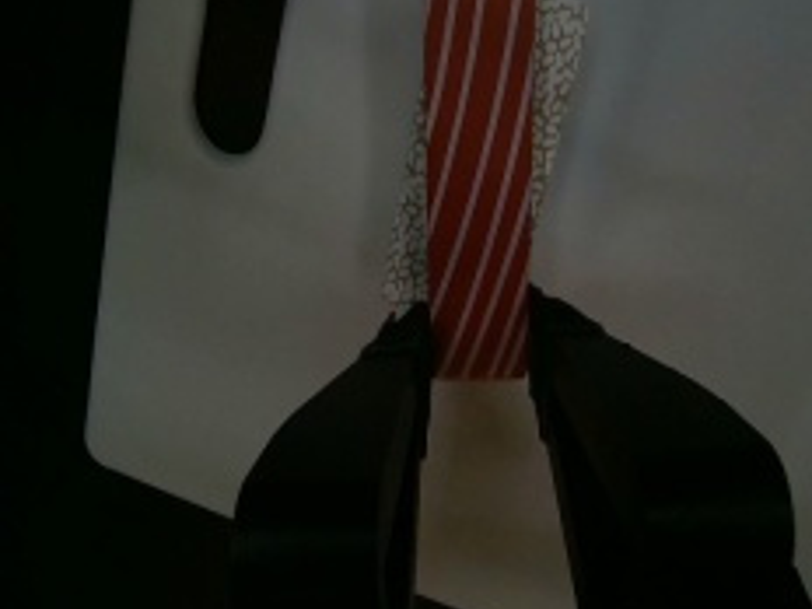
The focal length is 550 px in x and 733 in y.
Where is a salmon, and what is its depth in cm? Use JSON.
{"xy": [477, 145], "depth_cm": 12.9}
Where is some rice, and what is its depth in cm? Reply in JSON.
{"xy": [551, 110], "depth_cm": 14.3}
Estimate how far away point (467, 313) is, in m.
0.137
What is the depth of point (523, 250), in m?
0.134
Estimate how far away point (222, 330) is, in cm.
18.5
